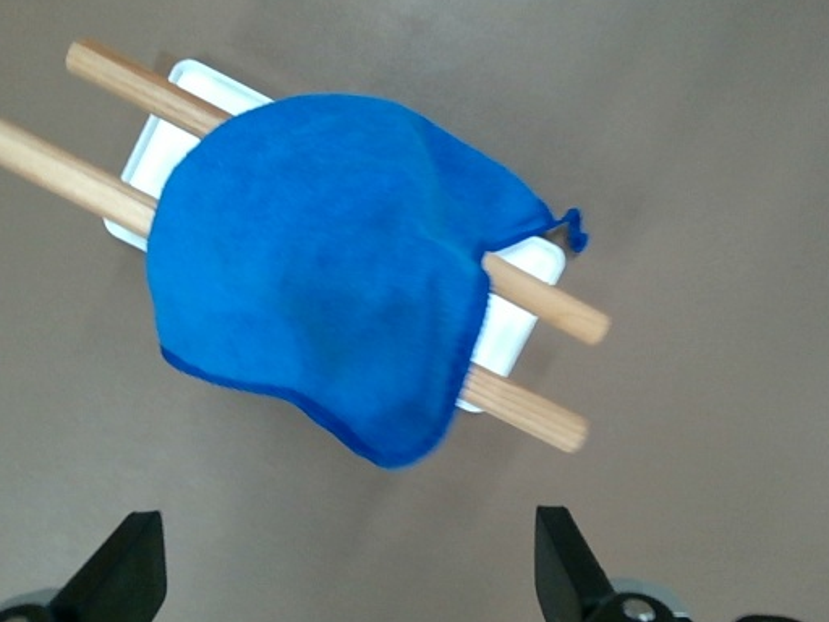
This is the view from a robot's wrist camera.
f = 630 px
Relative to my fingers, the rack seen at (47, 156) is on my left.
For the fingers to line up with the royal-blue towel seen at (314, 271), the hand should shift 14 mm left.
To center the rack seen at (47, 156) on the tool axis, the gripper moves 109 mm left and 101 mm up.
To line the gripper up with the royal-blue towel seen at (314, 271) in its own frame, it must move 63 mm up.
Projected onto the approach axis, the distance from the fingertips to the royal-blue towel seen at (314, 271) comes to 39 mm.
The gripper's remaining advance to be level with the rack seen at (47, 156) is 60 mm.
